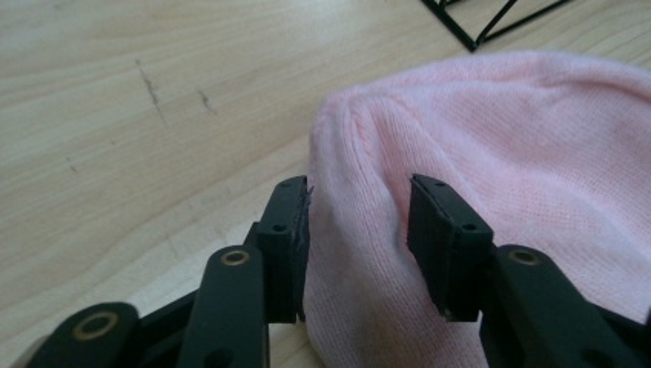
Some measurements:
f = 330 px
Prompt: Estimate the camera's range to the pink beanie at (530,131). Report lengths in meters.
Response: 0.122 m

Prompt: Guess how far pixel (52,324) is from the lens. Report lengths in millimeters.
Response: 122 mm

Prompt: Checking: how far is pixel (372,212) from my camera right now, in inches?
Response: 4.0 in

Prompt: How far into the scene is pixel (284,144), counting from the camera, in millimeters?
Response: 156 mm

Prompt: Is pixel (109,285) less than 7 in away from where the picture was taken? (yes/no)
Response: yes

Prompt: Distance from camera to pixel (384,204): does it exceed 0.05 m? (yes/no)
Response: yes

